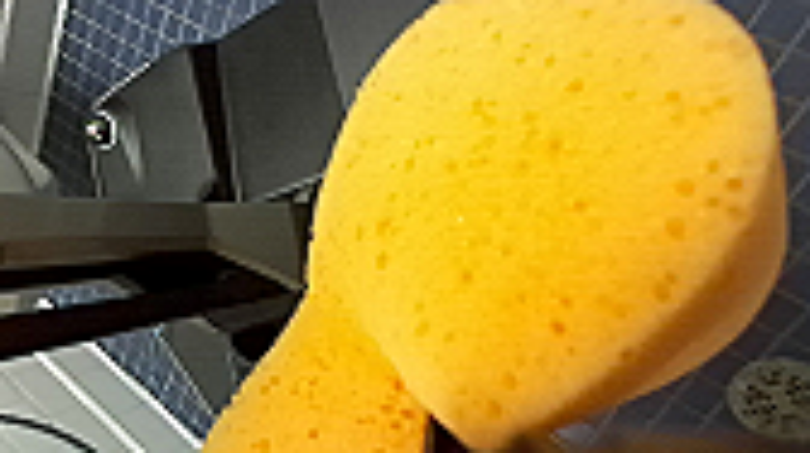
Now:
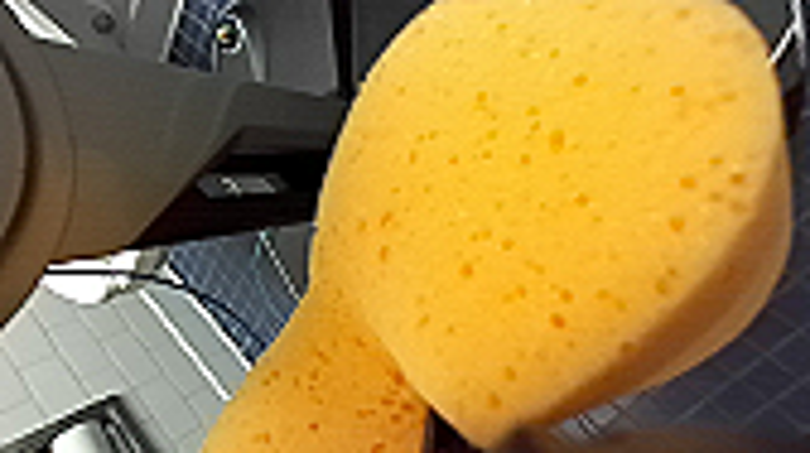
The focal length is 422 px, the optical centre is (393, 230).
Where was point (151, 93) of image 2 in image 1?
out of view
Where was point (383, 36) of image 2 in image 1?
[254, 117]
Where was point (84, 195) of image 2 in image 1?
out of view
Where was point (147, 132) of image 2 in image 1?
out of view
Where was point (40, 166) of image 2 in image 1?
out of view
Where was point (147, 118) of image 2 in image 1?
out of view
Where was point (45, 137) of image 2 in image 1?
out of view
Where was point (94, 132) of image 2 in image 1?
out of view
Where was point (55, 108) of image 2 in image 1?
out of view
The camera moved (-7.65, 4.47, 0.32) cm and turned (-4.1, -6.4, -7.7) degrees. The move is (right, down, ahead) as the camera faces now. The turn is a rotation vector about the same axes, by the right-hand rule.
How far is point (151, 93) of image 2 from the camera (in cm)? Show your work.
Same point in image 1: out of view, so can't triangulate
Estimated depth ~ 16.2 cm
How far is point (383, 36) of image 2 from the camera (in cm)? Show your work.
Same point in image 1: (254, 117)
Lens distortion: small
Without the rotation = (254, 117) rotated by (4.1, 6.4, 7.7) degrees = (320, 73)
Disparity in x = 320 - 383 = -63 px
Pixels from centre = 320 - 393 = -73 px
Depth = (focal length * move right - pixels from centre * move ahead) / disparity = (422 * (-7.65) - (-73) * 0.32) / (-63) = (-3228.3 - (-23.36)) / (-63) = -3204.94 / (-63) = 50.9 cm
